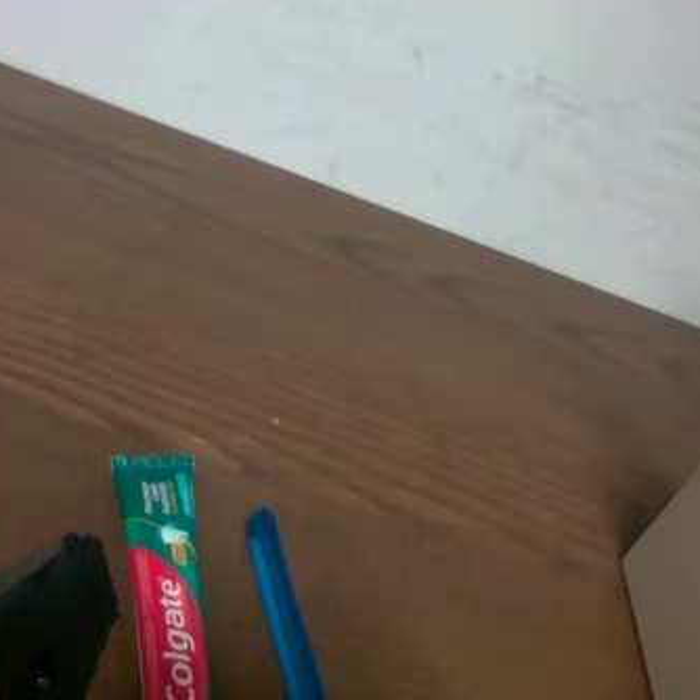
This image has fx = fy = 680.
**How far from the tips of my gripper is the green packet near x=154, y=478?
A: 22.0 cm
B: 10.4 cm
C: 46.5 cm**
A: 22.0 cm

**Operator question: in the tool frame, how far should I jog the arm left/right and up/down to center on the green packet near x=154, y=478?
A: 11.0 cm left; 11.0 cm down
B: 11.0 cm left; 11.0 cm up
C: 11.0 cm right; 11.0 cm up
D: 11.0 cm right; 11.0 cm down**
A: 11.0 cm left; 11.0 cm down

